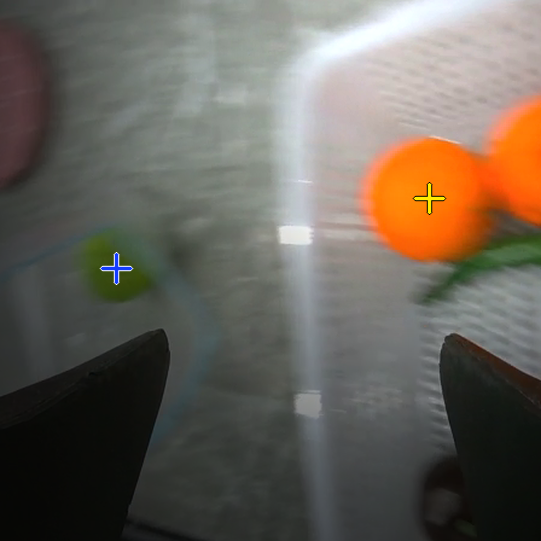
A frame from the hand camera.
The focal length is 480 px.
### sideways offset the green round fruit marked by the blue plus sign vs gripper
left: 179 mm

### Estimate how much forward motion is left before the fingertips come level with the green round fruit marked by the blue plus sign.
204 mm

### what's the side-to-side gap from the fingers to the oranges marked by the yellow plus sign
right: 68 mm

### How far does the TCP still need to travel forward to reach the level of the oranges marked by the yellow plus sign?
129 mm

